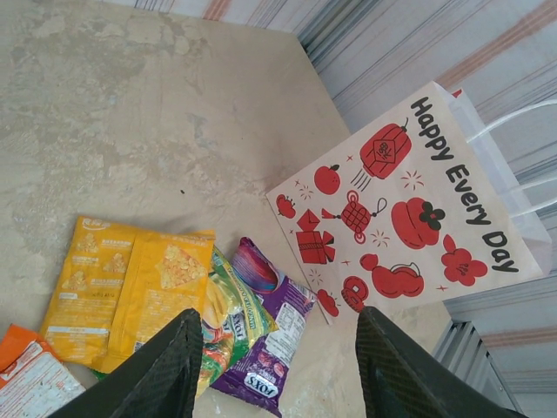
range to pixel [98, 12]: 0.447 m
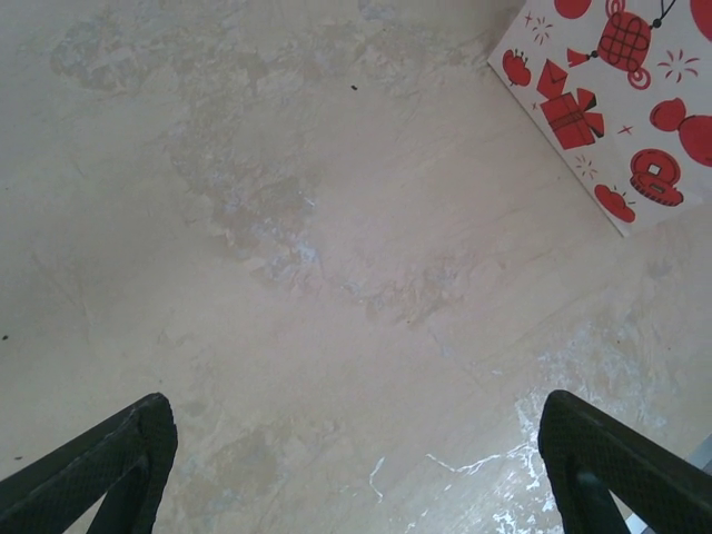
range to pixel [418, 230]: 0.362 m
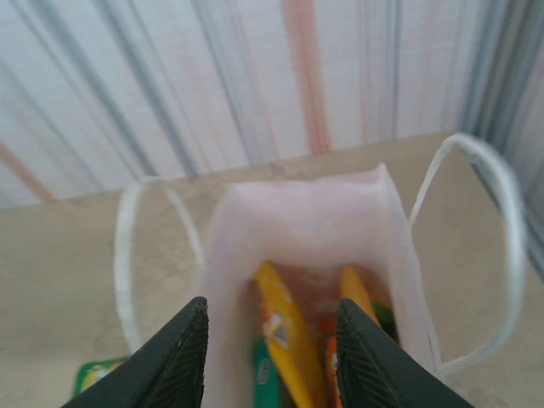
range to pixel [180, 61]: 0.530 m
